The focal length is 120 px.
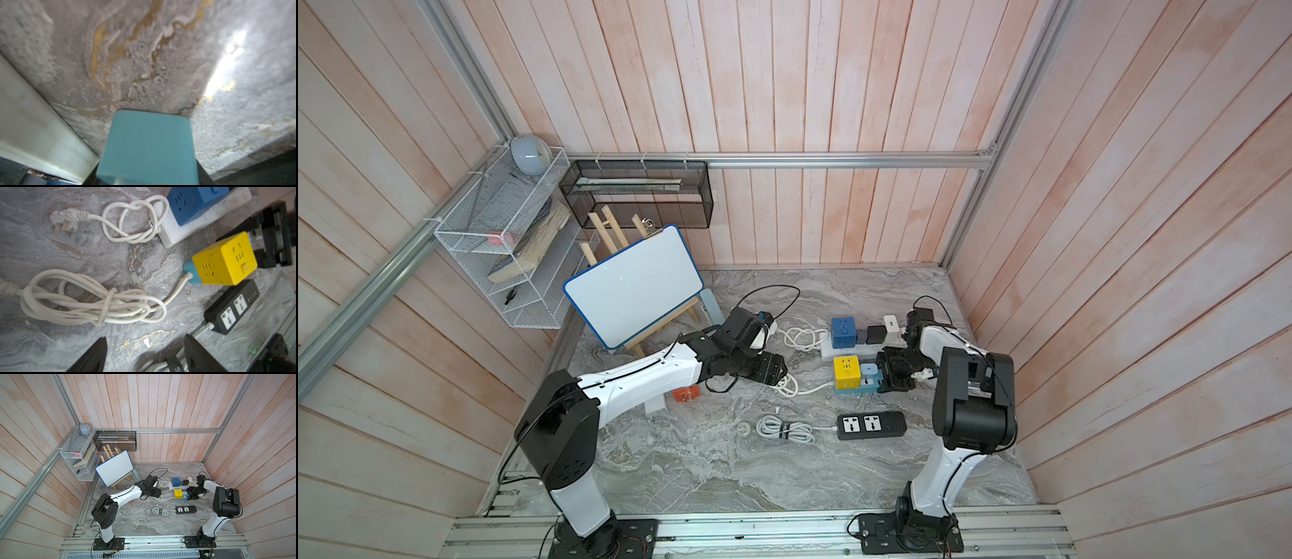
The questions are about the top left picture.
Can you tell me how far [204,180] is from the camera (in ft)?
0.20

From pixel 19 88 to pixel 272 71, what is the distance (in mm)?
115

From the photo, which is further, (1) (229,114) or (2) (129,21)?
(1) (229,114)

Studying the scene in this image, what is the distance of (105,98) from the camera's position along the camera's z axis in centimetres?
6.8

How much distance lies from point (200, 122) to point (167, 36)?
54 mm

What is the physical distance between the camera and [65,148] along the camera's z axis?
10.0 cm

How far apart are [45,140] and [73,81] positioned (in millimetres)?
51

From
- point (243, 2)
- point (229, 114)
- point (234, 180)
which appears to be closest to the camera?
point (243, 2)

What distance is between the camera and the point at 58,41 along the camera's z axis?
46mm

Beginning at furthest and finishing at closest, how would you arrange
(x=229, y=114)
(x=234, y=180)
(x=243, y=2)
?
(x=234, y=180), (x=229, y=114), (x=243, y=2)

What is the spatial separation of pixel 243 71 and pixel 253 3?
2.1 cm

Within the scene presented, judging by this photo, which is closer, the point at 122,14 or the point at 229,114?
the point at 122,14

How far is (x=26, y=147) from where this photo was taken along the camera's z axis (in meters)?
0.07

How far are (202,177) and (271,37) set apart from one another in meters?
0.07

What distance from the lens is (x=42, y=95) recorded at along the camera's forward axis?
0.08 metres

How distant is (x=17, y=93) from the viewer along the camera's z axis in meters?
0.06

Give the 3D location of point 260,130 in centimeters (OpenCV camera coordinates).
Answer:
(6.5, 2.0, 6.6)

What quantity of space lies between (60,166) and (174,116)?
0.10 meters

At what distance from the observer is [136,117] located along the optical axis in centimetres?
6.7

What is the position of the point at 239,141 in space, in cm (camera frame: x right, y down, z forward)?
(6.2, 3.0, 7.8)

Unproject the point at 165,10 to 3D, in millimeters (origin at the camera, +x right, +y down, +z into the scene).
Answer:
(5, -22, 33)

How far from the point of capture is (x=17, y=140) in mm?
65

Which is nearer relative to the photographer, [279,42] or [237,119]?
[279,42]
